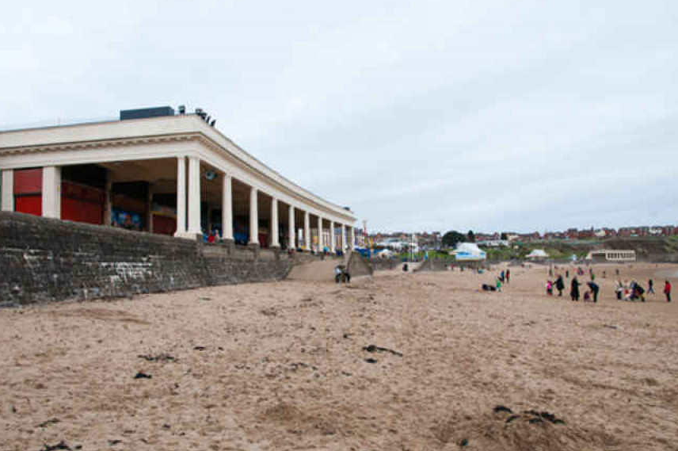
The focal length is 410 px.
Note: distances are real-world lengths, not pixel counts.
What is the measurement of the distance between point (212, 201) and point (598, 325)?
112 ft

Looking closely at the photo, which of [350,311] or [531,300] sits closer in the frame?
[350,311]

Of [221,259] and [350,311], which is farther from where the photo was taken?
[221,259]

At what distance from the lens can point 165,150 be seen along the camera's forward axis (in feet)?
76.7

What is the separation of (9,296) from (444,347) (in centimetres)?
1017

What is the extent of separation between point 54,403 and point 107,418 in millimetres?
795

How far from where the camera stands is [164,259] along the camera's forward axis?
17098mm

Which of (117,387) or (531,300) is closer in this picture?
(117,387)

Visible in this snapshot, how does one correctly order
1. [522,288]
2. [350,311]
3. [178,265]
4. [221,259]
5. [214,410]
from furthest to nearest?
1. [522,288]
2. [221,259]
3. [178,265]
4. [350,311]
5. [214,410]

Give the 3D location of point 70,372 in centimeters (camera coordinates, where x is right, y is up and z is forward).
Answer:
(-387, -211, 571)

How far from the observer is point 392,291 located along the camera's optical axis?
23102 mm

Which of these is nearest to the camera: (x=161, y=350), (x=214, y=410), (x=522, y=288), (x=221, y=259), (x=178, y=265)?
(x=214, y=410)

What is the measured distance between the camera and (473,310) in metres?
16.7

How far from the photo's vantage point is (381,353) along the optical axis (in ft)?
27.1

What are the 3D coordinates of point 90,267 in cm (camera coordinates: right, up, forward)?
(-774, -131, 1237)

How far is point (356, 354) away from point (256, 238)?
2450cm

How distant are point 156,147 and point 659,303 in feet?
96.7

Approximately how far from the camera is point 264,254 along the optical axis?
2966 centimetres

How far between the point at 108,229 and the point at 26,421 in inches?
428

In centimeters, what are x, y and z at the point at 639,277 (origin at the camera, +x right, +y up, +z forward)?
(3788, -661, 5411)

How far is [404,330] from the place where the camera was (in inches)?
421

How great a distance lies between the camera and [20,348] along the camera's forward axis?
21.1 ft

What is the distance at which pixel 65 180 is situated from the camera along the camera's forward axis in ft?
80.9
